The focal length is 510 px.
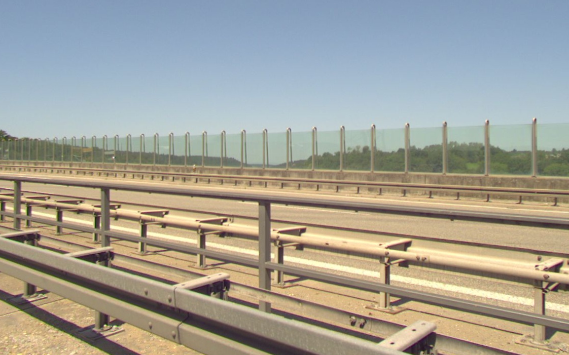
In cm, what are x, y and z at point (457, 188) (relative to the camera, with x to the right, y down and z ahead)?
(772, 44, 2276)

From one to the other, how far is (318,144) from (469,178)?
8.97m

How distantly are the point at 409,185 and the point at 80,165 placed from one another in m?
34.4

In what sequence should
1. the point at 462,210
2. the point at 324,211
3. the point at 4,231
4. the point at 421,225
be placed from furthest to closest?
the point at 462,210
the point at 324,211
the point at 421,225
the point at 4,231

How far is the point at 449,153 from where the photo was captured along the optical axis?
953 inches

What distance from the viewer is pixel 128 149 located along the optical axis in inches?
1670

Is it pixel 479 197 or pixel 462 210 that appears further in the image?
pixel 479 197

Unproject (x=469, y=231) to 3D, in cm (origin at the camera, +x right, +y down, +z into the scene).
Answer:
(448, 126, 1242)

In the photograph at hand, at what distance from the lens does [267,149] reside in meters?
32.1

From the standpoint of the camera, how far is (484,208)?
2091 centimetres

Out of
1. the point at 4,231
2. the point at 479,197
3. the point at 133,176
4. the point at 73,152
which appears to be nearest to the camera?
the point at 4,231

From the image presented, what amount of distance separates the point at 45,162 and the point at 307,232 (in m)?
48.9

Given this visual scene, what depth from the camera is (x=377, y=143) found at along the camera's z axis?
26.8 m

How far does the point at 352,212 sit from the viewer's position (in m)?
17.1

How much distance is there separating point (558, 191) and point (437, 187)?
4.86 metres

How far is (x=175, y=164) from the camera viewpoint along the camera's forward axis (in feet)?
128

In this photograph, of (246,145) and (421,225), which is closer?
(421,225)

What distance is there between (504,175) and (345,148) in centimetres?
859

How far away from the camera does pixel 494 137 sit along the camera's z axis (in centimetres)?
2311

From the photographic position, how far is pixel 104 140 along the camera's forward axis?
148 feet

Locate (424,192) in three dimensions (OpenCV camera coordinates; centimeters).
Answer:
(652, 65, 2374)

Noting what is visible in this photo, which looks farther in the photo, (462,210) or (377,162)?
(377,162)

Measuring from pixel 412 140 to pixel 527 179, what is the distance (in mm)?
5744
